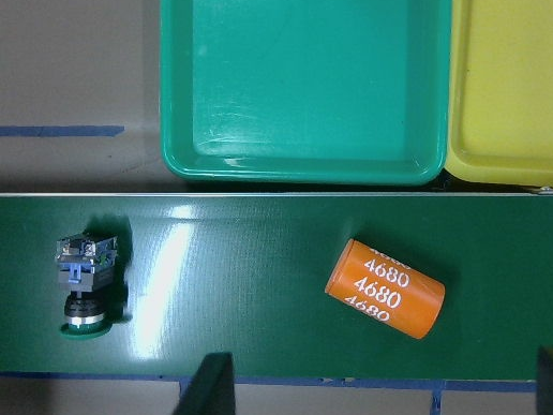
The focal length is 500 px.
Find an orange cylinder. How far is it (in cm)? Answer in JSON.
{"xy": [368, 280], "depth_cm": 37.6}
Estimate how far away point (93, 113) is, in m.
0.467
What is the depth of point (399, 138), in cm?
45.2
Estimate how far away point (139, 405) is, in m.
0.485
